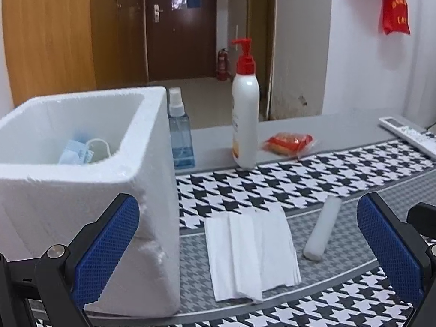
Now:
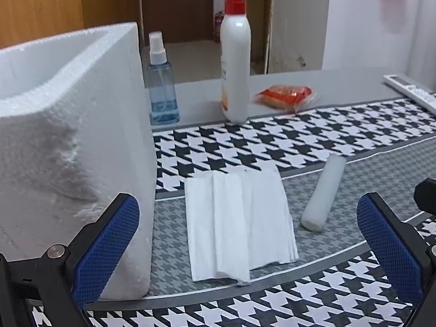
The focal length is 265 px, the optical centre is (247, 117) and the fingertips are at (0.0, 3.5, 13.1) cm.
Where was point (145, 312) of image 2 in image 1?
[176, 326]
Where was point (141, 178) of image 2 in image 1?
[172, 220]
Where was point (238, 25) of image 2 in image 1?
[248, 84]
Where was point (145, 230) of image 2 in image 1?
[174, 261]
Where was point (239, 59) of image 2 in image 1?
[249, 114]
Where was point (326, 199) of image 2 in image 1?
[324, 234]
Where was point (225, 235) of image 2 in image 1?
[241, 264]
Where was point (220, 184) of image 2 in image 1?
[235, 222]
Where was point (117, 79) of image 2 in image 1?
[160, 144]
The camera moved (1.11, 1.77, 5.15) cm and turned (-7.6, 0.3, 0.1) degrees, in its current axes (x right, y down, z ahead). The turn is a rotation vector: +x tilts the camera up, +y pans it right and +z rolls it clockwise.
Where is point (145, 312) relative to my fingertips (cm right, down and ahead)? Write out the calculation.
Same point in image 1: (176, 326)
Lens distortion: too large to triangulate
Estimated depth ≈ 14.2 cm
Right of the camera ≈ -7.4 cm
Down from the camera ≈ 14.1 cm
From the fingertips = (right, down, depth) - fingertips = (-7.4, 14.1, 14.2) - (0.0, 3.5, 13.1) = (-7.4, 10.6, 1.1) cm
If I closed now, would that point be between the fingertips? no
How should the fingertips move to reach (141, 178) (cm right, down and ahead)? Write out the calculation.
Same point in image 1: (172, 220)
Lens distortion: significant, but it mostly cancels in the depth
Without the rotation = (172, 220) rotated by (7.6, -0.3, -0.1) degrees = (174, 182)
Disparity in x = 174 - 141 = 33 px
Pixels from centre = 174 - 247 = -73 px
Depth = (focal length * move right - pixels from centre * move ahead) / disparity = (265 * 1.11 - (-73) * 5.15) / 33 = (294.15 - (-375.95)) / 33 = 670.1 / 33 = 20.3 cm
Right of the camera ≈ -8.8 cm
Down from the camera ≈ 5.1 cm
From the fingertips = (right, down, depth) - fingertips = (-8.8, 5.1, 20.3) - (0.0, 3.5, 13.1) = (-8.8, 1.6, 7.2) cm
If I closed now, would that point be between the fingertips? no
